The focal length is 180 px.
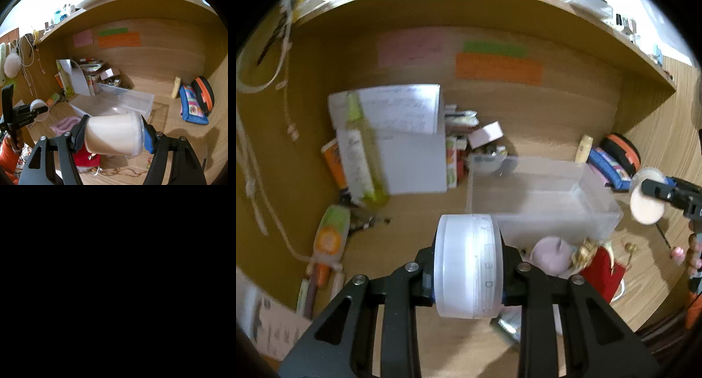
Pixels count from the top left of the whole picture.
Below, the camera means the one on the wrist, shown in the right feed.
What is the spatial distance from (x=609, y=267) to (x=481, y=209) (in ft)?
0.792

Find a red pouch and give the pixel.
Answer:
(603, 270)

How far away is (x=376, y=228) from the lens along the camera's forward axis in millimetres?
279

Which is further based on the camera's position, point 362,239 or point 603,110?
point 603,110

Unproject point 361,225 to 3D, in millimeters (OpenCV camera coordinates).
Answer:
(-190, 67, 273)

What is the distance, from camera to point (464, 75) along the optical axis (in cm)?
34.0

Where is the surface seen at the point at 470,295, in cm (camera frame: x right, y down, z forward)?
(0.1, 4.8, 6.9)

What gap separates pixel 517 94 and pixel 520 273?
413mm

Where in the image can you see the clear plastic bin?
[599, 210]

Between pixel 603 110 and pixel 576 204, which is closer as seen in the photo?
pixel 576 204

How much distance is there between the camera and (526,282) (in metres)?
0.072

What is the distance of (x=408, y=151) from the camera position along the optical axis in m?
0.305

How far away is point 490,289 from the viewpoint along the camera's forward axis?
7.0cm

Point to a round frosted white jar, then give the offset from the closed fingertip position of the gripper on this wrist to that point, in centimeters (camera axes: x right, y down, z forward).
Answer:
(469, 266), offset (0.0, 0.0, -5.6)

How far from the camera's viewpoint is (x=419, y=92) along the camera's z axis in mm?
208

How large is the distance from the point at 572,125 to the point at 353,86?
0.592 meters

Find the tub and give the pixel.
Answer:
(647, 204)

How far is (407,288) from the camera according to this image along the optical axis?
0.064m

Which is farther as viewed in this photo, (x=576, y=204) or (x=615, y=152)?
(x=615, y=152)

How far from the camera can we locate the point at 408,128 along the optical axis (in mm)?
240

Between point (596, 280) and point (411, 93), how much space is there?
0.335 meters
